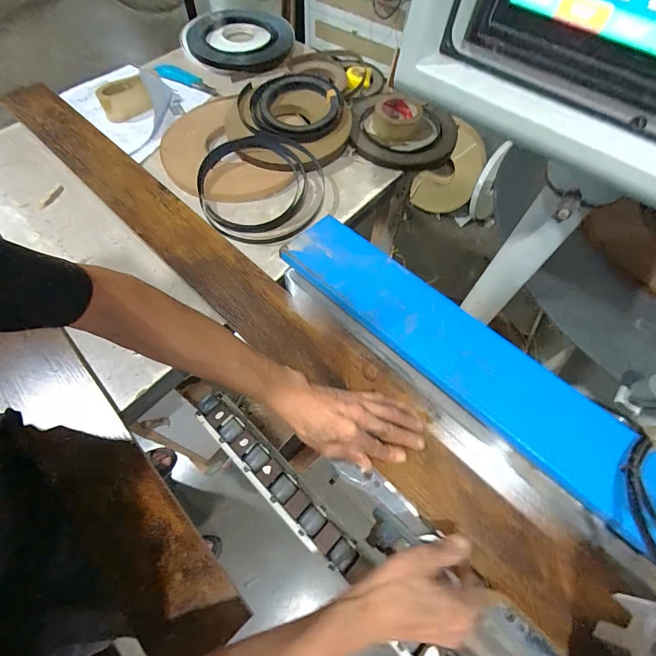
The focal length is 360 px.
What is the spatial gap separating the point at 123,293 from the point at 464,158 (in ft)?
5.86

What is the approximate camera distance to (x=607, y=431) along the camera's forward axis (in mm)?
374

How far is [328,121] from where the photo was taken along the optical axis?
718mm

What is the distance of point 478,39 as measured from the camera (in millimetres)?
323

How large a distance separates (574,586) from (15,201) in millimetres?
1026

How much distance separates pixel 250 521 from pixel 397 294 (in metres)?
1.07

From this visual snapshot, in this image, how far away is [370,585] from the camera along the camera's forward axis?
0.32m

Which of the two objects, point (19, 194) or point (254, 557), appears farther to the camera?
point (254, 557)

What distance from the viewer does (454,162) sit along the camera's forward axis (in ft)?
5.73

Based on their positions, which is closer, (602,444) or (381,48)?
(602,444)

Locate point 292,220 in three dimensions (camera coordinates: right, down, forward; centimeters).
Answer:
(-6.3, -19.3, 64.2)

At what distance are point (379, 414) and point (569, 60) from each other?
38.2 centimetres

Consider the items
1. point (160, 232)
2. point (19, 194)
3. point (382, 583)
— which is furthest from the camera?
point (19, 194)

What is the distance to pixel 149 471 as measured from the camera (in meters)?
0.45

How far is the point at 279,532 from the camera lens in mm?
1184

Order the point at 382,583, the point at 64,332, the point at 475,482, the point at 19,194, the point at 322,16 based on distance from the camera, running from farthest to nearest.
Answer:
the point at 322,16 > the point at 19,194 > the point at 64,332 > the point at 475,482 > the point at 382,583

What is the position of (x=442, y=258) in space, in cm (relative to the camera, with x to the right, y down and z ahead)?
(62.5, -37.6, 195.0)

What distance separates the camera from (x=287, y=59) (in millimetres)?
843

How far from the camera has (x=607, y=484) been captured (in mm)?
351

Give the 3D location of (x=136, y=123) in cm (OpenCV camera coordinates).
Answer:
(-40.8, -43.4, 76.1)

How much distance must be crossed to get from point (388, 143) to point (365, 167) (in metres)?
0.09

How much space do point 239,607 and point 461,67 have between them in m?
0.60

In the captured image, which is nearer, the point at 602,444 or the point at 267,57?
the point at 602,444
